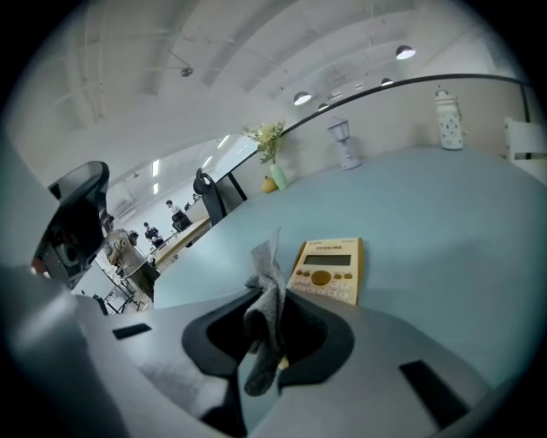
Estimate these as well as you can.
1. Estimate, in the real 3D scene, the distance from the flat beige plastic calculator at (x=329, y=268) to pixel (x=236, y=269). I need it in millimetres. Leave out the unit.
180
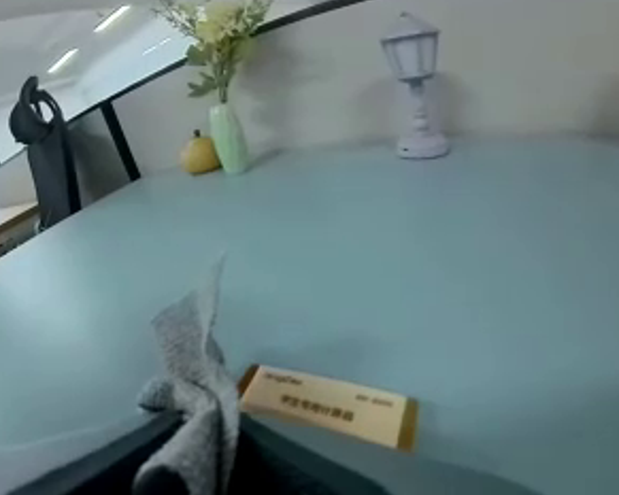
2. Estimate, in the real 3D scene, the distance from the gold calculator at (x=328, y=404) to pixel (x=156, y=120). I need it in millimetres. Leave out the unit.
792
